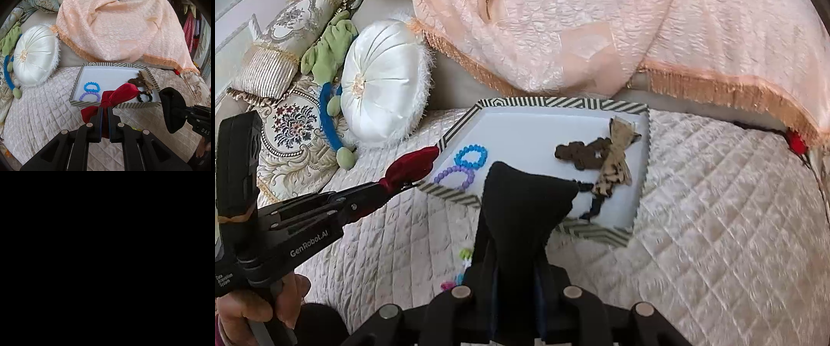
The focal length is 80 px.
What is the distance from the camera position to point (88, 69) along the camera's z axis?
1.312 feet

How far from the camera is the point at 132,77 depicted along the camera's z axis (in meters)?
0.369

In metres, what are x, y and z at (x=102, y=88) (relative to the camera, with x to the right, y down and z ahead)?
(-0.011, 0.000, 0.317)

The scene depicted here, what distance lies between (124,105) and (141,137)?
0.180m

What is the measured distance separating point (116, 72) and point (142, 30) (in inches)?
10.97

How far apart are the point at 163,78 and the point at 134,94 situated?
1.247ft

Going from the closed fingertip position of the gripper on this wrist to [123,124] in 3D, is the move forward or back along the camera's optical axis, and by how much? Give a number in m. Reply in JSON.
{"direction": "back", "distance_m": 0.052}

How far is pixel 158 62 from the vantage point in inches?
15.84

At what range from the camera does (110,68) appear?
40.4cm

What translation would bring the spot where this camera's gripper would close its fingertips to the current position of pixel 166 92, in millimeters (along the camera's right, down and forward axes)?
(129, -25, 6)

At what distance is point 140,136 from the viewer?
0.064 metres

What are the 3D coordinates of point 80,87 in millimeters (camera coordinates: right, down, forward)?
(-101, -2, 315)

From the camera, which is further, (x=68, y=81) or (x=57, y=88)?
(x=68, y=81)

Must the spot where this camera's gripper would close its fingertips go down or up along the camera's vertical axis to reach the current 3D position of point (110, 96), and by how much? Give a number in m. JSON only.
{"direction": "up", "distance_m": 0.021}

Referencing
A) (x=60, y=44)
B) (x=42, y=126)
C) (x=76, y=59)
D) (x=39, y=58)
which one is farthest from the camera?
(x=76, y=59)

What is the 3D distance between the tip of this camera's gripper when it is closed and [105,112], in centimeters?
1.3

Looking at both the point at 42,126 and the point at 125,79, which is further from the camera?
the point at 125,79

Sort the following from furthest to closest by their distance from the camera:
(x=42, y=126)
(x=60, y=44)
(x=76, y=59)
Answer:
(x=76, y=59) > (x=60, y=44) > (x=42, y=126)

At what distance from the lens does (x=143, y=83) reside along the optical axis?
315 mm

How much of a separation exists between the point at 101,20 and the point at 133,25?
0.566ft

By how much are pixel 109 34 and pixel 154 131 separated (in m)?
0.461

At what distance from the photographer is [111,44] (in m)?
0.367

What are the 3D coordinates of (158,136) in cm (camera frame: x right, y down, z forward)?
(16.7, 15.2, 18.1)

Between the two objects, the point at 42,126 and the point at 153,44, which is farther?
the point at 153,44

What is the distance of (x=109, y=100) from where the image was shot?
0.139 meters

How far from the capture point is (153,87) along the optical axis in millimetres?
309

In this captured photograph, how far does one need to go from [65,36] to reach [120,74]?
1.197 ft
